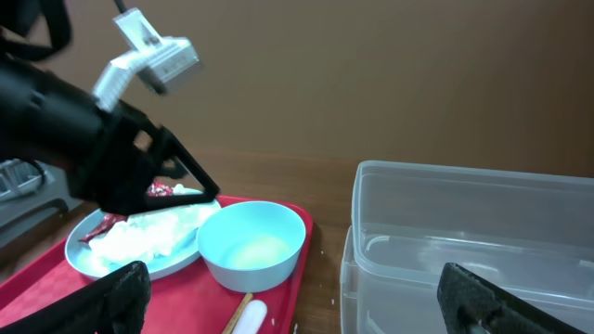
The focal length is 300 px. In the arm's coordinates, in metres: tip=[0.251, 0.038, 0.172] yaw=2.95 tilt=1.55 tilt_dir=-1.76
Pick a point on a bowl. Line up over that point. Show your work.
Bowl: at (251, 237)
Where the gripper would land: below the image
Gap right in the image ≈ -0.056 m
Gap up in the image ≈ 0.239 m
Image right, in the arm's axes = (cos(yaw), sin(yaw)) = (cos(2.95), sin(2.95)) = (-0.982, 0.190)
Image up, in the arm's axes = (-sin(yaw), cos(yaw)) = (-0.190, -0.982)
Move = gap right * image right + gap up * image up = -0.056 * (-0.982, 0.190) + 0.239 * (-0.190, -0.982) = (0.010, -0.245) m
New position = tip + move = (0.251, 0.038) + (0.010, -0.245) = (0.261, -0.207) m
Length of the move = sqrt(0.010^2 + (-0.245)^2) = 0.245 m
Lined up to begin with (within 0.02 m)? 0.245 >= 0.02, so no
